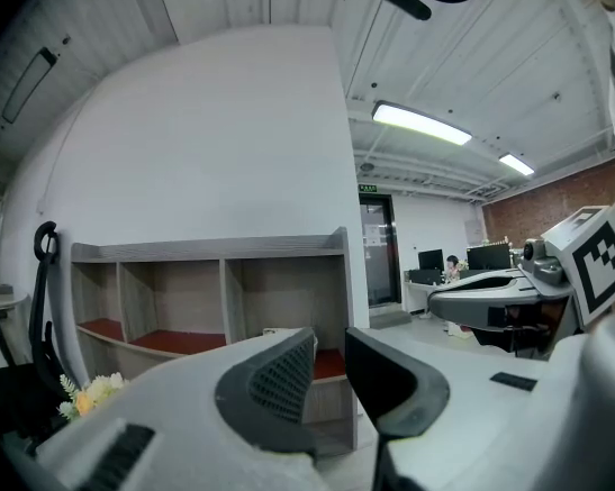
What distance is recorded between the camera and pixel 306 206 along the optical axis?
47.4 centimetres

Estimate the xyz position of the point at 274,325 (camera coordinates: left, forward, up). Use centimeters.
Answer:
(8.9, 42.8, -21.2)

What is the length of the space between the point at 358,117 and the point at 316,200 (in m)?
1.548

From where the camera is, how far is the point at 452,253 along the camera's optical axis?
3.015m

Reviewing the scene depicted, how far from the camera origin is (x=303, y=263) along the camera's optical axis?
1.480 ft

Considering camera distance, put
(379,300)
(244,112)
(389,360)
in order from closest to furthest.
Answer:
1. (389,360)
2. (244,112)
3. (379,300)

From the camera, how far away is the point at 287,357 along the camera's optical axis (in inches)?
2.95

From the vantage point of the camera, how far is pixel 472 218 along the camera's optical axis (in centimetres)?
313.2

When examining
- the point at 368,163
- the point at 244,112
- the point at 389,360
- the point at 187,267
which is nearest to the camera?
the point at 389,360

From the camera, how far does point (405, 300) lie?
2843 millimetres

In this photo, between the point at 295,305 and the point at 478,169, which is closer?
the point at 295,305

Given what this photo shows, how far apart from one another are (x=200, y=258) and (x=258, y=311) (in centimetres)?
20.5

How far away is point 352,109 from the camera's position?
1.358m

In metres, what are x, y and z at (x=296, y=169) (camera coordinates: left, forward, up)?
(0.037, 0.486, 0.229)

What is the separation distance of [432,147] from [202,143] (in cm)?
280.1

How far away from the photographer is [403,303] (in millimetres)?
2882

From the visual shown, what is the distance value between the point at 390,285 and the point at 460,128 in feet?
9.088

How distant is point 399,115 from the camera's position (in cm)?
107.4

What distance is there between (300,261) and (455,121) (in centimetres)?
255.7

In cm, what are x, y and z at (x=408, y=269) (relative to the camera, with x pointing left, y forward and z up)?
(-197.5, 296.9, -46.8)

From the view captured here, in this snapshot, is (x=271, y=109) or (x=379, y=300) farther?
(x=379, y=300)

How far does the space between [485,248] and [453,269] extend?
2.625 ft

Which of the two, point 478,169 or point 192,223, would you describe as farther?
point 478,169
